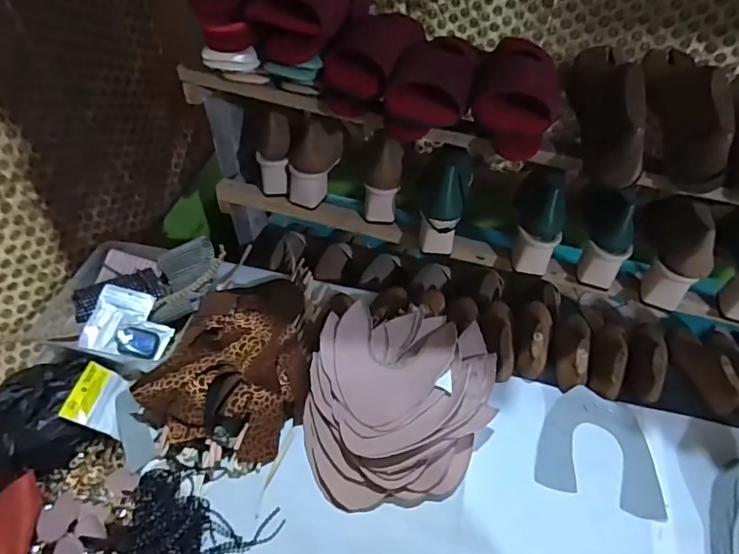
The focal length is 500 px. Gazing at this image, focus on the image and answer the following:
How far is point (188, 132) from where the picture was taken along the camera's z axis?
3.340 feet

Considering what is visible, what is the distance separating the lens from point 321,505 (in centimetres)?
59.4

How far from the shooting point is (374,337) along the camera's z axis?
27.32 inches

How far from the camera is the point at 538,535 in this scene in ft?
1.920

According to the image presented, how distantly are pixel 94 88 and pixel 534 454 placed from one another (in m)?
0.832

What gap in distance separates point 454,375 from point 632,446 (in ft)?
0.839

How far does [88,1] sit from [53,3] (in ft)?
0.197

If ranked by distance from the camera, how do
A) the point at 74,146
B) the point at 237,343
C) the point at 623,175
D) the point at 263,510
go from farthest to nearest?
1. the point at 74,146
2. the point at 237,343
3. the point at 263,510
4. the point at 623,175

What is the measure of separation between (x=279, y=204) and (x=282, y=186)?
0.109ft

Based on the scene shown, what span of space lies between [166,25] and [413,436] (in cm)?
78.9

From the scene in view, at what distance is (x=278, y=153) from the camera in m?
0.752

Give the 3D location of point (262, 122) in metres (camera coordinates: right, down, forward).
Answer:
(-0.160, -0.230, 0.746)

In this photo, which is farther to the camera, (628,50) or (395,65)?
(628,50)

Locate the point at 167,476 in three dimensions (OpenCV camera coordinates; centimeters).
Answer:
(-23.6, 23.4, 58.6)

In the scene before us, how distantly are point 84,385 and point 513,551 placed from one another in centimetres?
54.5

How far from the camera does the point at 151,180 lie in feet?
3.149

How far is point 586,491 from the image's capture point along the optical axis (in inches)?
24.42

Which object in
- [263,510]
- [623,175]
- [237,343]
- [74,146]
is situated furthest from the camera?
[74,146]

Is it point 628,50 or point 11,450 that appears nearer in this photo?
point 11,450

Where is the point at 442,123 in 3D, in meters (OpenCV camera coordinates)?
(0.080, -0.169, 0.553)

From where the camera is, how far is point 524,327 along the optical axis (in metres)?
0.742

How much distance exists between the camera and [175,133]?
98.5cm

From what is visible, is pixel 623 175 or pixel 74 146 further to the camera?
pixel 74 146
